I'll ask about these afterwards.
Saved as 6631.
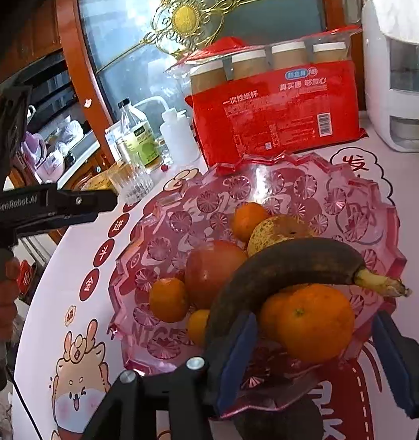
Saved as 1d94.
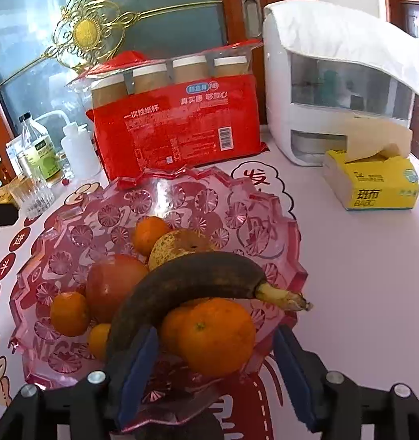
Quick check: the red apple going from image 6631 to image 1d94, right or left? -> left
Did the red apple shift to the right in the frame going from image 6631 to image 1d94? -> no
